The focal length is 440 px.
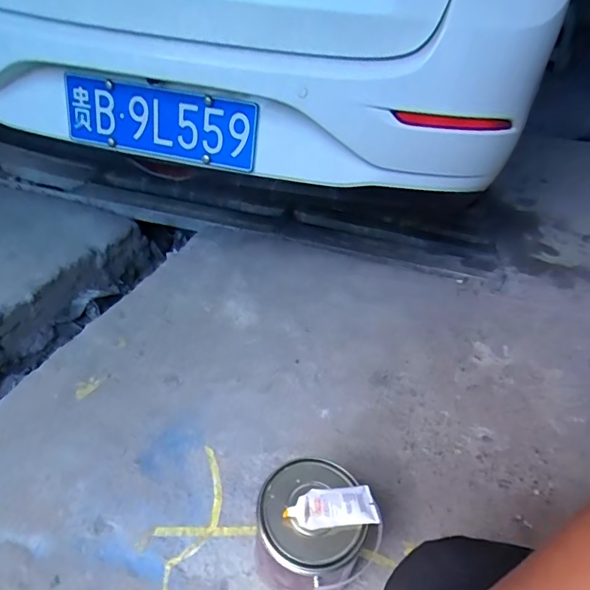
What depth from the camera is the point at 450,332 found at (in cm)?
119.8

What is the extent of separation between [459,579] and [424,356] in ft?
2.43

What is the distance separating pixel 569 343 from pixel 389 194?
28.15 inches

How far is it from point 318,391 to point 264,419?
0.14 meters

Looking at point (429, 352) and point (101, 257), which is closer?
point (429, 352)

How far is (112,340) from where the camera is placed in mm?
1079

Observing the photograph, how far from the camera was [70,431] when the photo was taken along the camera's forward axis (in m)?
0.86

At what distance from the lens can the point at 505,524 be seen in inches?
30.81

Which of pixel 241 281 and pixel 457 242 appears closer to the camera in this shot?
pixel 241 281

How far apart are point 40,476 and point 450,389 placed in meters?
0.87

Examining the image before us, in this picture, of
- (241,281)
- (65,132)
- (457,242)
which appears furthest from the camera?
(457,242)

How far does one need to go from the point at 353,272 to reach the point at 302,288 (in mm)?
207

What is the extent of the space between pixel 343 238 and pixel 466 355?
65.7 centimetres

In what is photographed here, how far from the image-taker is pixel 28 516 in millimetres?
731

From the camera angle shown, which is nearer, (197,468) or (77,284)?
(197,468)

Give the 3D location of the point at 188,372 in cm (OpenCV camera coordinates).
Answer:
(-24.6, 17.9, 100.2)

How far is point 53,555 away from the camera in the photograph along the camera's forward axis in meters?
0.69

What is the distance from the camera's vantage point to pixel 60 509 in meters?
0.75

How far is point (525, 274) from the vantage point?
153.5 centimetres

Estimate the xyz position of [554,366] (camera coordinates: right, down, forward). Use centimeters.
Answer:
(67.3, 18.6, 113.1)

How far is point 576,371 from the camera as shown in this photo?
3.711ft

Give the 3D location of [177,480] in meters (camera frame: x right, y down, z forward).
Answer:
(-0.217, 0.342, 0.805)

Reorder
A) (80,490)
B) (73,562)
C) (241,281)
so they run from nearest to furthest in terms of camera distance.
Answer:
(73,562) < (80,490) < (241,281)
